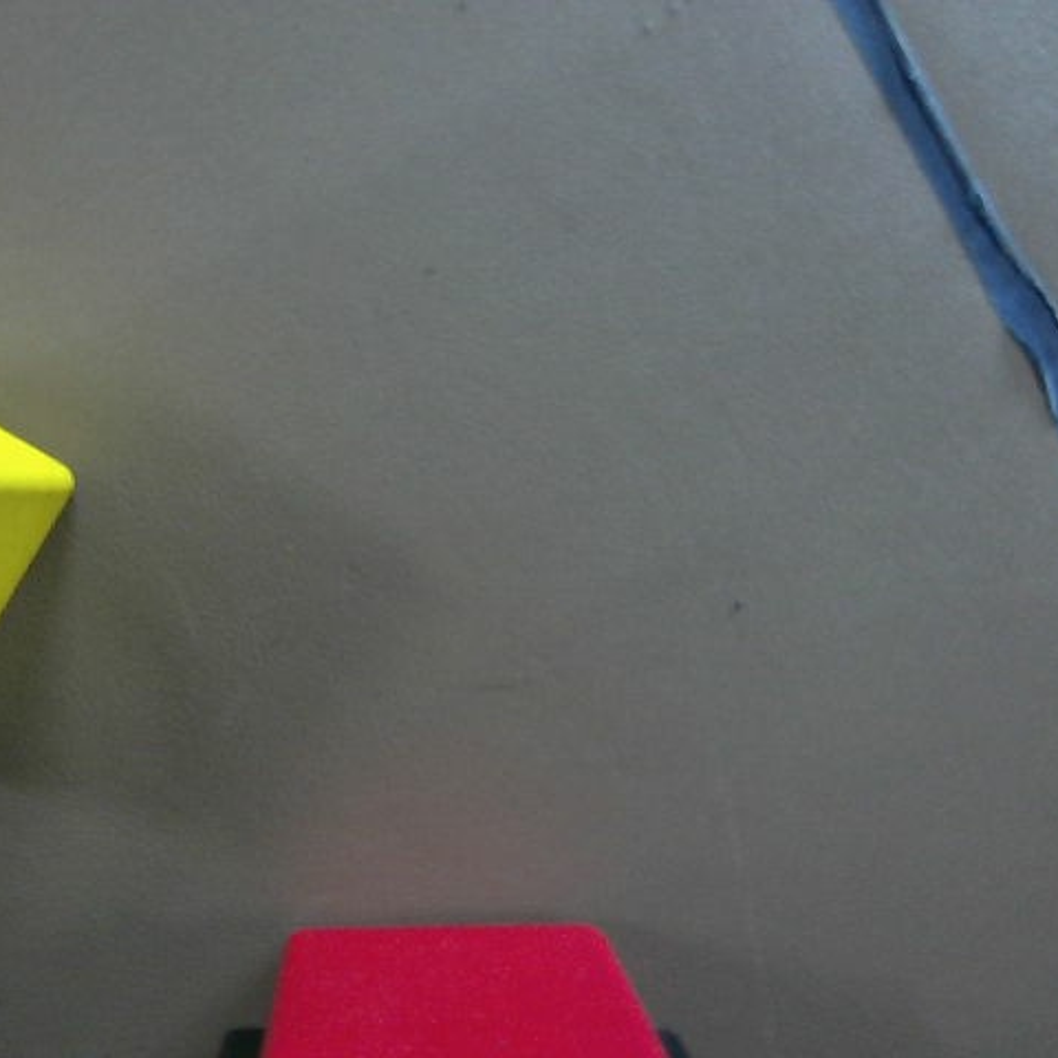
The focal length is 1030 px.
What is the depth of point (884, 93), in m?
0.16
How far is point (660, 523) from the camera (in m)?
0.16
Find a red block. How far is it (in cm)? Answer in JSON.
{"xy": [463, 990], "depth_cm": 13.5}
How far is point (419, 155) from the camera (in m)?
0.16
